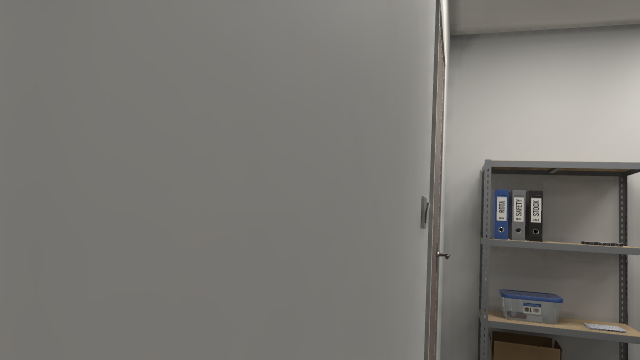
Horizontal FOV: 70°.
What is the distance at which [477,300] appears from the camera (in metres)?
3.233

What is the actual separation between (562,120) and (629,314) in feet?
4.395

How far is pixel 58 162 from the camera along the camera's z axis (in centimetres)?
11.2

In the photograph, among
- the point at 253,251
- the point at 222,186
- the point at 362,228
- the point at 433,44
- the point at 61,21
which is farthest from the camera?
the point at 433,44

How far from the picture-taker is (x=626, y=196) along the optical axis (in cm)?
300.8

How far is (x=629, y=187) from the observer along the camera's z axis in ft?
9.955

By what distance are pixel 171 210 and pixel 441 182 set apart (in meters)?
2.307

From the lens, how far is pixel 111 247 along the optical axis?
0.130 m

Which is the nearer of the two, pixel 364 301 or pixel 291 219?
pixel 291 219

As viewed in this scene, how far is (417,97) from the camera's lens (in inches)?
40.47

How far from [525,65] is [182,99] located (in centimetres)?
357.5

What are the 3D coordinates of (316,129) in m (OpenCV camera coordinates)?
(-0.002, -0.034, 0.313)

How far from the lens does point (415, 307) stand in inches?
44.43

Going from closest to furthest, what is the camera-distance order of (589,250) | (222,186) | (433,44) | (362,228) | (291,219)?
(222,186)
(291,219)
(362,228)
(433,44)
(589,250)

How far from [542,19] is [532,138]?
0.809m

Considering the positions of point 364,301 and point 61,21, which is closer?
point 61,21

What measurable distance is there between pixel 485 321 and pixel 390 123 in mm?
2563

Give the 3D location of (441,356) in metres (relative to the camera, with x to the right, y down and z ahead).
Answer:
(0.864, 1.256, 3.264)

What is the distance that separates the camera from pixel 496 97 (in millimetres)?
3331

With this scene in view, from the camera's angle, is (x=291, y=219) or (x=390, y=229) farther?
(x=390, y=229)

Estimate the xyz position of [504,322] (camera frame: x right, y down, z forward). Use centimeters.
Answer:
(112.8, 87.1, 280.6)

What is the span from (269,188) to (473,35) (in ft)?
11.682

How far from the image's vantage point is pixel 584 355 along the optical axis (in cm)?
301.3
